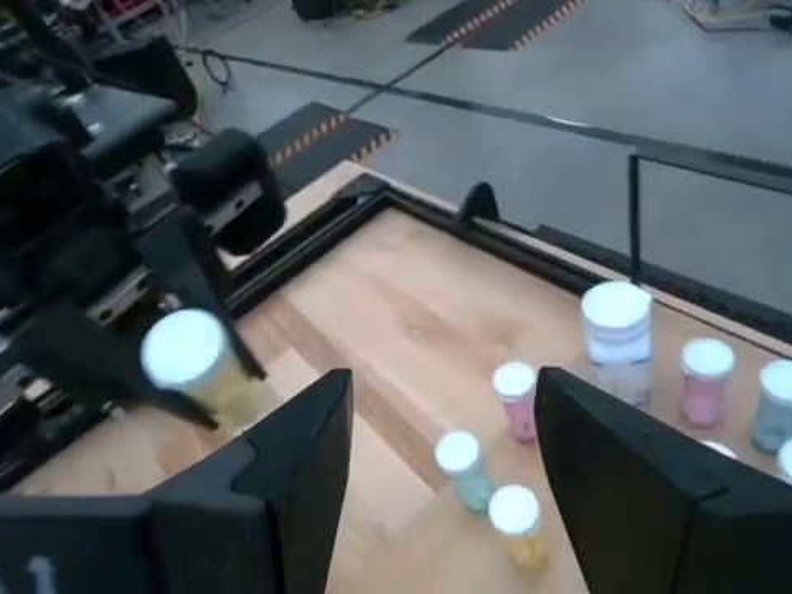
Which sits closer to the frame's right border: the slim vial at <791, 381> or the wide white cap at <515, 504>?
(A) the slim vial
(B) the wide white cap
(A) the slim vial
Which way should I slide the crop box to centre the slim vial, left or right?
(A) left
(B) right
(B) right
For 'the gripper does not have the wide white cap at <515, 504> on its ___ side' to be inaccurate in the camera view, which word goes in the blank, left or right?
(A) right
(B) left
(A) right
